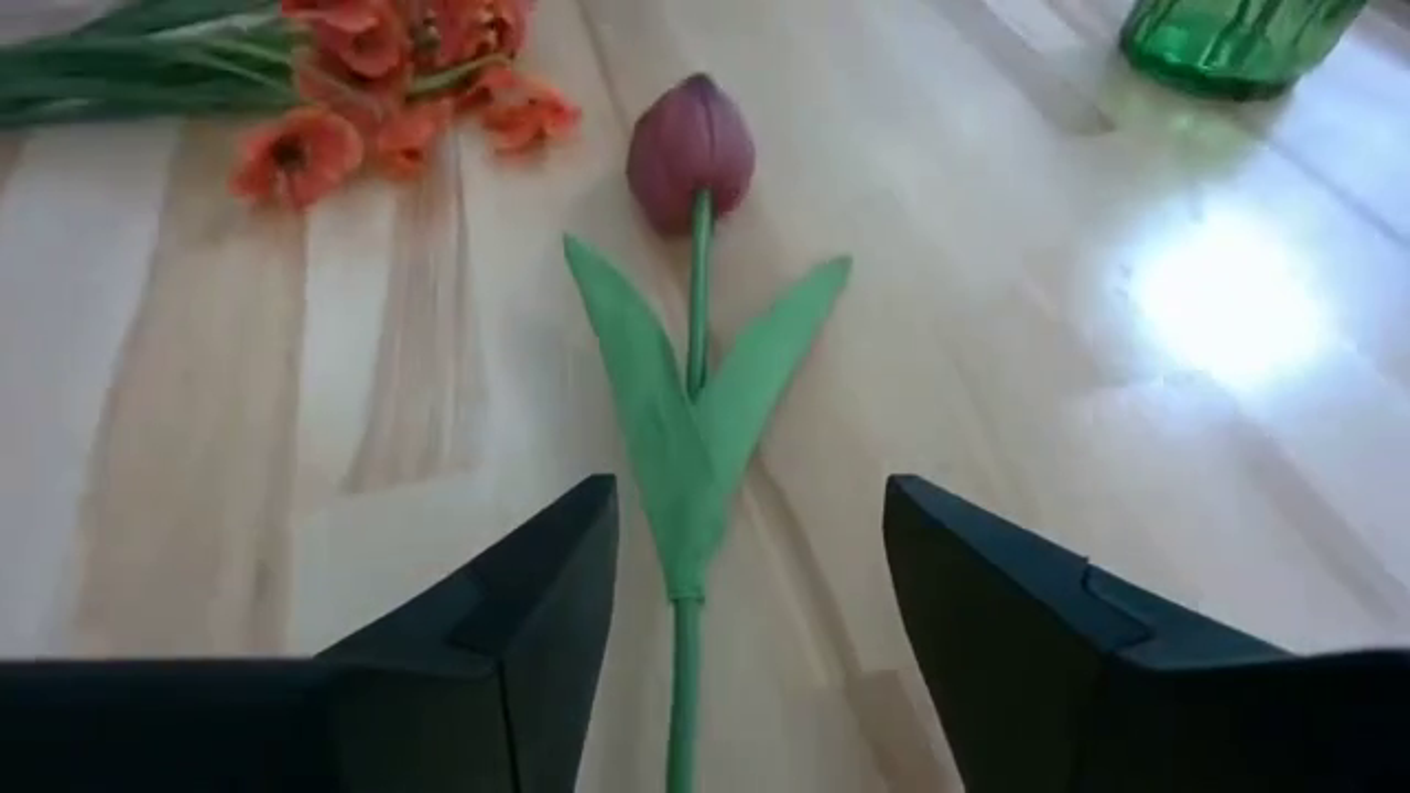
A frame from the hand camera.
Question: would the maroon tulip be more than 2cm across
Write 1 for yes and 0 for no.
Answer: 1

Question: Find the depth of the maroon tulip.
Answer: Approx. 19.1cm

